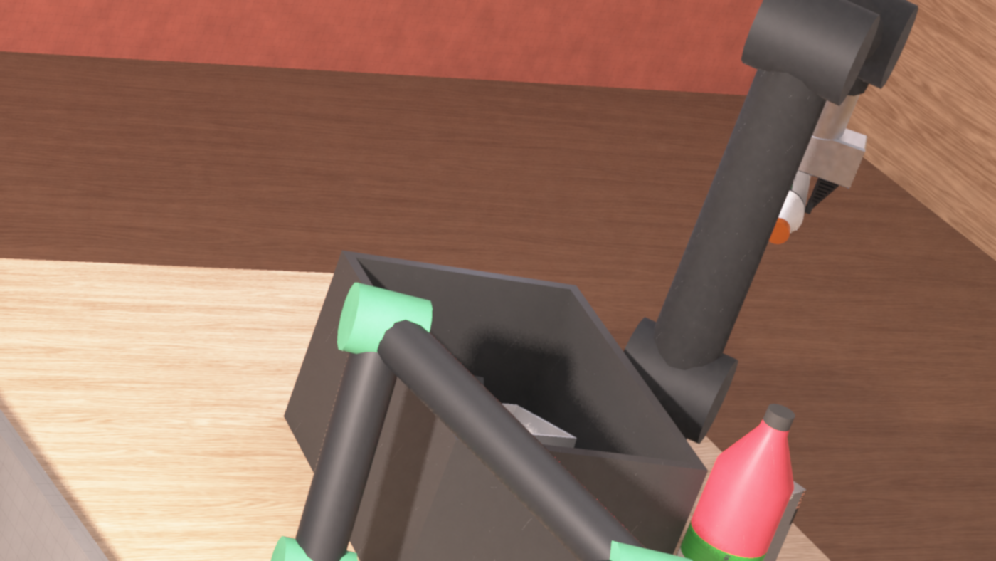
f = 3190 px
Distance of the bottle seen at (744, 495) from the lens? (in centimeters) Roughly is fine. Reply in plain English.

The range from the camera to the bottle seen at (744, 495) is 336 cm.

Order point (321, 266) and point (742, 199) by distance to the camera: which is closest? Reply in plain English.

Weighing point (321, 266) against point (742, 199) for camera distance, the nearer is point (742, 199).

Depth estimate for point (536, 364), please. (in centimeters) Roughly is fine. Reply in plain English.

Relative to the camera, point (536, 364) sits at a depth of 373 cm.

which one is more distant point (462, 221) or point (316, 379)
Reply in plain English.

Ranking point (462, 221) and point (316, 379) by depth, the farther comes out as point (462, 221).

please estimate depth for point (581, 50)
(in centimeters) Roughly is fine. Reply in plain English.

The range from the camera to point (581, 50) is 679 cm.

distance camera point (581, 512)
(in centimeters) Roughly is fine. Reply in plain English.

In camera coordinates, point (581, 512) has a depth of 295 cm.

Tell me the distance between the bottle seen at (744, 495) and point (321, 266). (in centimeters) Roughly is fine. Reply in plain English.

The straight-line distance between the bottle seen at (744, 495) and point (321, 266) is 230 cm.

